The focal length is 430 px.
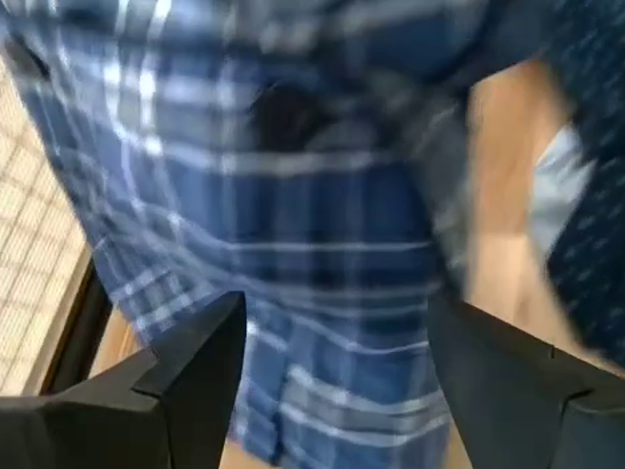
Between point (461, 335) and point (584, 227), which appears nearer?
point (461, 335)

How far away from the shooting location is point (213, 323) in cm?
8.3

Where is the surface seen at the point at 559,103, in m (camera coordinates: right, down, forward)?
(0.157, -0.084, 0.277)

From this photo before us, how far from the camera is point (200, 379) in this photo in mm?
70

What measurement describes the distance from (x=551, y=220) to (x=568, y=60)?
102 millimetres

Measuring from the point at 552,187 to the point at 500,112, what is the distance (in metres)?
0.06

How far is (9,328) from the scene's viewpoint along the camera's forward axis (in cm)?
28.9

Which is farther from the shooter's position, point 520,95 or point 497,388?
point 520,95

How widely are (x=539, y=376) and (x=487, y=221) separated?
0.22 m

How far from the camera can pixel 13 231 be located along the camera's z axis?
28.1 centimetres

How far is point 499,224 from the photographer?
26.5 centimetres

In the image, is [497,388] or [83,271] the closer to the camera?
[497,388]

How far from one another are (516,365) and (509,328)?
0.050 ft

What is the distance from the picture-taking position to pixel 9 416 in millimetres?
33

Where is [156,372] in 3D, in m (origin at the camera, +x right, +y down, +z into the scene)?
(-0.023, 0.021, 0.064)

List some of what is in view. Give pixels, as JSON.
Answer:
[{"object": "plaid cloth", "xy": [273, 236]}]

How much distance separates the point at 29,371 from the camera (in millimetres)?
308

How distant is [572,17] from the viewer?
0.27 m
